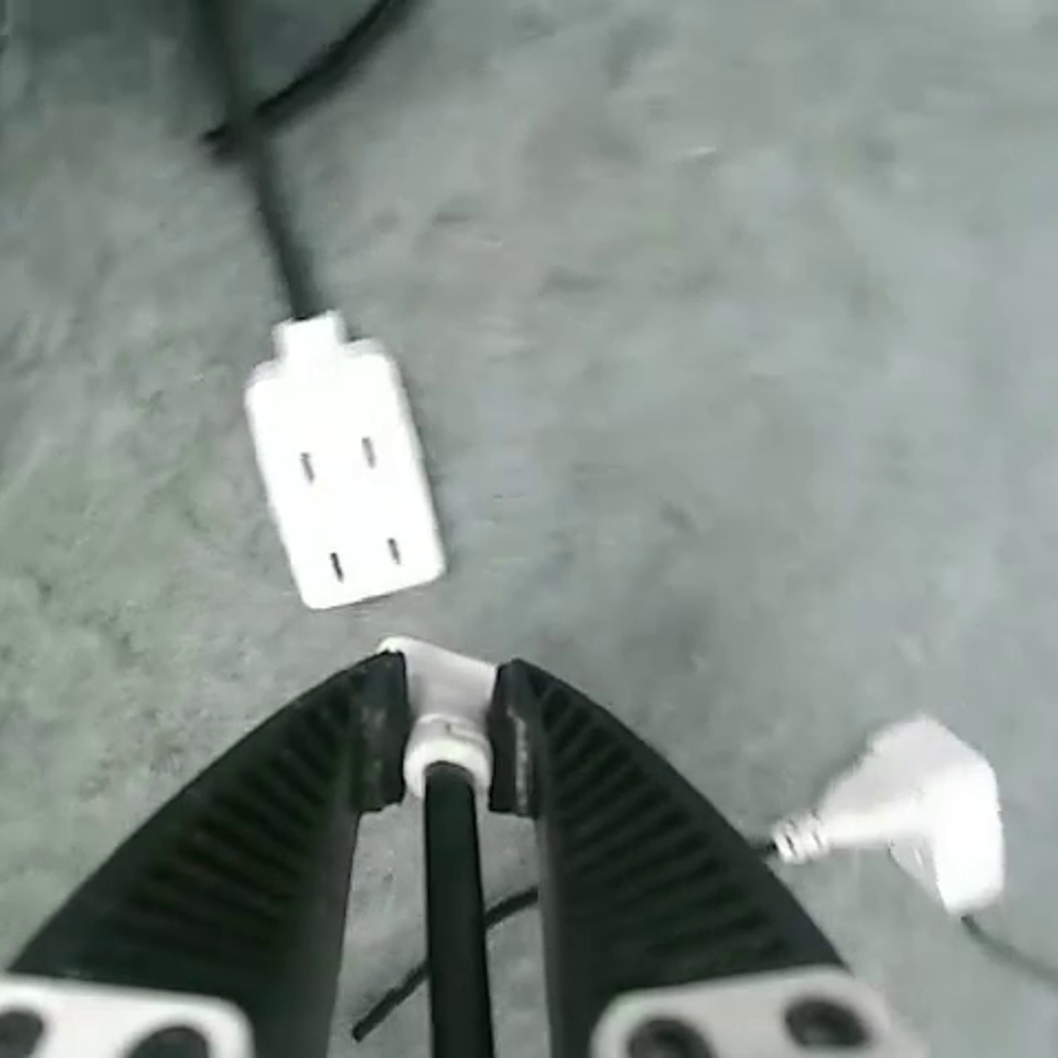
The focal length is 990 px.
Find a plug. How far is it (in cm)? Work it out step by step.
Pixel: (329, 408)
Opposite edges: (301, 320), (378, 596)
Size in the image = sqrt((378 - 301)^2 + (596 - 320)^2) = 287 px
Physical size: about 5.7 cm
Distance = focal length * physical size / size in the image = 990 * 5.7 / 287 = 19.7 cm
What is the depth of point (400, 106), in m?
0.186
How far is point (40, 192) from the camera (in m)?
0.178
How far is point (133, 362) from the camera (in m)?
0.192
